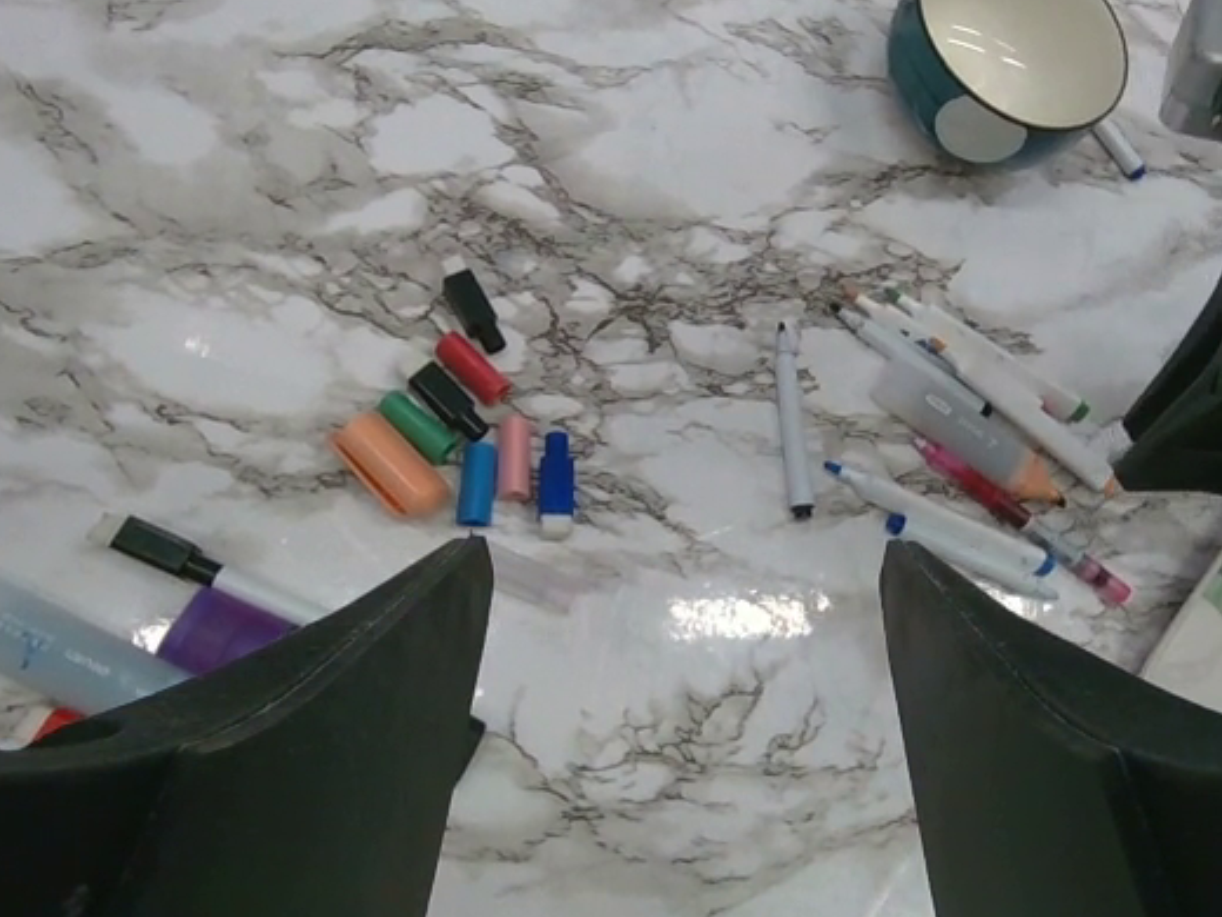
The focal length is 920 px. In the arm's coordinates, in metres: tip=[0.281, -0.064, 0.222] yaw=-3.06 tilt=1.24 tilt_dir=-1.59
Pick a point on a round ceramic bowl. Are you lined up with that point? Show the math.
Round ceramic bowl: at (1004, 45)
Where the gripper would land if it went straight down: (544, 684)
Gap right in the picture ≈ 0.214 m
Gap up in the picture ≈ 0.330 m
Picture right, in the arm's axes = (cos(yaw), sin(yaw)) = (cos(-3.06), sin(-3.06)) = (-0.997, -0.082)
Picture up, in the arm's axes = (-sin(yaw), cos(yaw)) = (0.082, -0.997)
Move = gap right · picture right + gap up · picture up = 0.214 · (-0.997, -0.082) + 0.330 · (0.082, -0.997) = (-0.186, -0.347) m
Target = tip + move = (0.281, -0.064) + (-0.186, -0.347) = (0.095, -0.411) m
Length of the move = √((-0.186)² + (-0.347)²) = 0.394 m
Lined up (within 0.02 m)? 0.394 ≥ 0.02, so no
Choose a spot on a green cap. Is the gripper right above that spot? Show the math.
Green cap: at (407, 419)
Where the gripper would land if it went straight down: (544, 684)
Gap right in the picture ≈ -0.058 m
Gap up in the picture ≈ 0.091 m
Picture right, in the arm's axes = (cos(yaw), sin(yaw)) = (cos(-3.06), sin(-3.06)) = (-0.997, -0.082)
Picture up, in the arm's axes = (-sin(yaw), cos(yaw)) = (0.082, -0.997)
Move = gap right · picture right + gap up · picture up = -0.058 · (-0.997, -0.082) + 0.091 · (0.082, -0.997) = (0.065, -0.086) m
Target = tip + move = (0.281, -0.064) + (0.065, -0.086) = (0.346, -0.150) m
Length of the move = √(0.065² + (-0.086)²) = 0.108 m
Lined up (within 0.02 m)? 0.108 ≥ 0.02, so no
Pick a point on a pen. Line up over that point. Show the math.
Pen: at (1112, 591)
Where the gripper would land if it went straight down: (544, 684)
Gap right in the picture ≈ 0.249 m
Gap up in the picture ≈ 0.047 m
Picture right, in the arm's axes = (cos(yaw), sin(yaw)) = (cos(-3.06), sin(-3.06)) = (-0.997, -0.082)
Picture up, in the arm's axes = (-sin(yaw), cos(yaw)) = (0.082, -0.997)
Move = gap right · picture right + gap up · picture up = 0.249 · (-0.997, -0.082) + 0.047 · (0.082, -0.997) = (-0.244, -0.067) m
Target = tip + move = (0.281, -0.064) + (-0.244, -0.067) = (0.037, -0.131) m
Length of the move = √((-0.244)² + (-0.067)²) = 0.253 m
Lined up already (within 0.02 m)? 0.253 ≥ 0.02, so no
